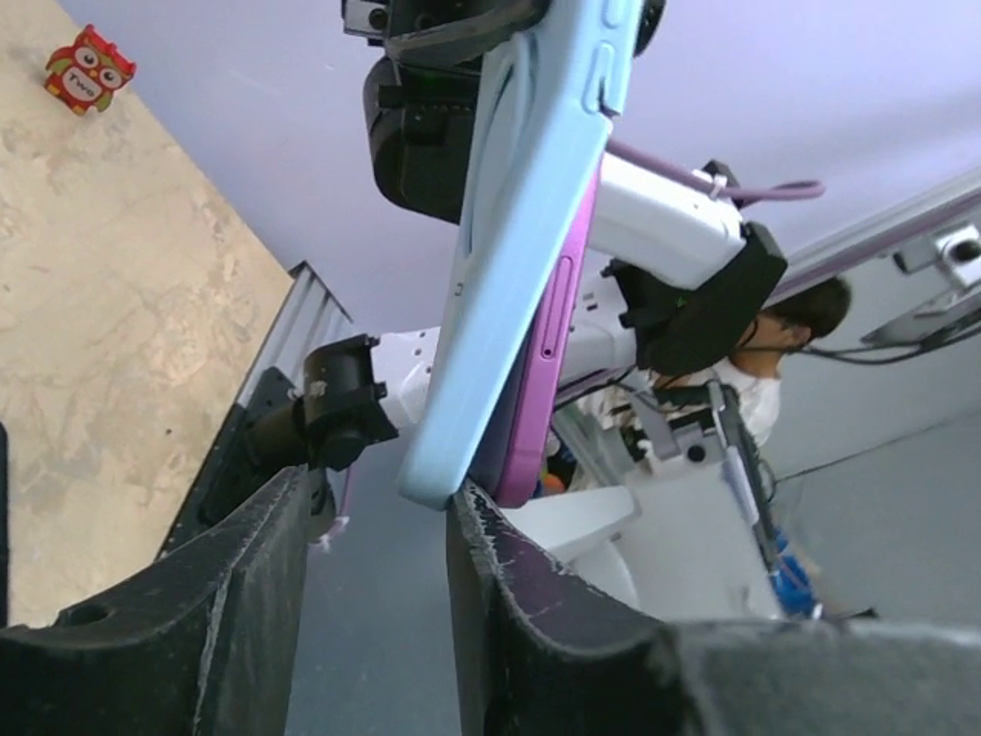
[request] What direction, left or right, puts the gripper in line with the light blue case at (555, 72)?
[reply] right
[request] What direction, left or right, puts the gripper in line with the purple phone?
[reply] right
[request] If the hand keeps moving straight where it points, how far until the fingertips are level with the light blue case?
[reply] 4.1cm
